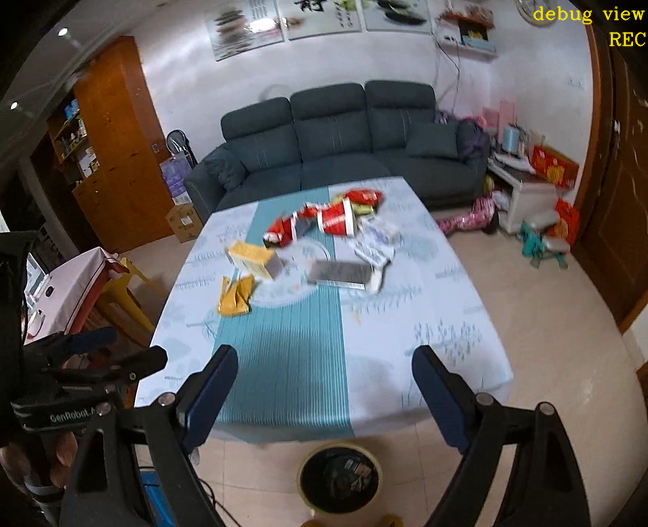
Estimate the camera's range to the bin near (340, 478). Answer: 0.67 m.
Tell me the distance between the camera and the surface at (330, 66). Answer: 1.48 m.
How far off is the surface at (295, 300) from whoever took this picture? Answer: 0.44 m.
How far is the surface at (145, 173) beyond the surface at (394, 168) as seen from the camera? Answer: 0.27 m.
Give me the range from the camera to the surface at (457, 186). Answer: 1.37 m.
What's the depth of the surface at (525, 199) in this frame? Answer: 1.15 m.
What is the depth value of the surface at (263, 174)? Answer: 1.75 m.
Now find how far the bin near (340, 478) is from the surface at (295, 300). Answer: 0.70 m.
